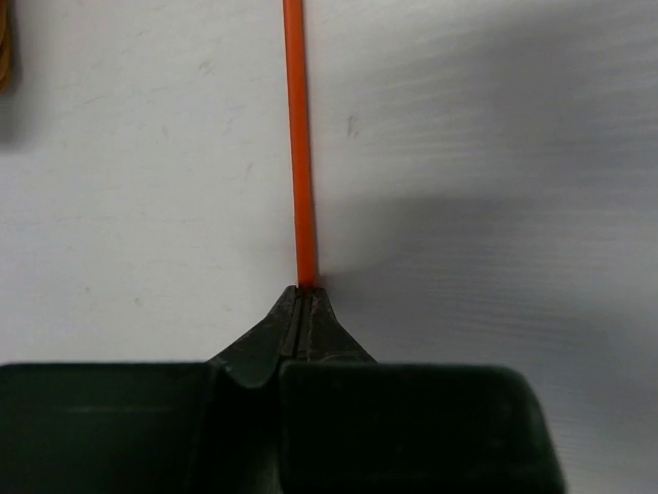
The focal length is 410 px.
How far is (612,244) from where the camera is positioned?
0.339ft

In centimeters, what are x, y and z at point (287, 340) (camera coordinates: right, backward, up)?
(-0.8, -9.3, -2.1)

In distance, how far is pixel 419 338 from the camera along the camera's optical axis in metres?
0.143

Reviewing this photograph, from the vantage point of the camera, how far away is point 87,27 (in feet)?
0.426

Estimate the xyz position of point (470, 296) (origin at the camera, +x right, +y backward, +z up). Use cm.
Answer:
(4.7, -12.7, -1.4)

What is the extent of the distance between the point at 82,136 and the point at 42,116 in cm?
2.0

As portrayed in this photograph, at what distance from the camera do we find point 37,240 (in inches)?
8.09

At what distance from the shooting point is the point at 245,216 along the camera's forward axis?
145 mm

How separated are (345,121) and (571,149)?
5.7 centimetres

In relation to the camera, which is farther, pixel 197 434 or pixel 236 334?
pixel 236 334

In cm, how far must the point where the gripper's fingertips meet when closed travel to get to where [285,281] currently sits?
1.1

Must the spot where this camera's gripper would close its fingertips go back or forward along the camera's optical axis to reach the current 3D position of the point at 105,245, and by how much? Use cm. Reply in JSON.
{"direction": "forward", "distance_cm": 3.6}

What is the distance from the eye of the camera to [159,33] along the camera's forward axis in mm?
122

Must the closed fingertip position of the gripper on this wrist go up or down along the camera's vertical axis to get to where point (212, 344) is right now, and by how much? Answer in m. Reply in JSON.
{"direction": "down", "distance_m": 0.028}

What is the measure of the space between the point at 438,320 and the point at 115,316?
0.169 meters

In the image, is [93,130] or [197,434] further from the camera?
[93,130]

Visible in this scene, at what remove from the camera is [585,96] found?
90 mm

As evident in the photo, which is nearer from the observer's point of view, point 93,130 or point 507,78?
point 507,78

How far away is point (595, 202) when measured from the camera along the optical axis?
10.0cm

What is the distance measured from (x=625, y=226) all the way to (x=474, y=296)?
1.72 inches

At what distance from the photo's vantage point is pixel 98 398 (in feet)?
0.108

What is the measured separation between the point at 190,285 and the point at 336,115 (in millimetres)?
102

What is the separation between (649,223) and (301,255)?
9.7cm

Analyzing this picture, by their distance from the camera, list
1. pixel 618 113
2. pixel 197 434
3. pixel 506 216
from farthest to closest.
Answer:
1. pixel 506 216
2. pixel 618 113
3. pixel 197 434

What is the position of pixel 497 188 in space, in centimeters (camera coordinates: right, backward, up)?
(4.7, -10.7, 1.7)

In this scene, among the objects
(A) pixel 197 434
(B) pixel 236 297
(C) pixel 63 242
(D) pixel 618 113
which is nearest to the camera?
(A) pixel 197 434

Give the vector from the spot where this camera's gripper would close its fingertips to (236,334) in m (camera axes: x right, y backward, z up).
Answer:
(-0.033, -0.032, -0.021)
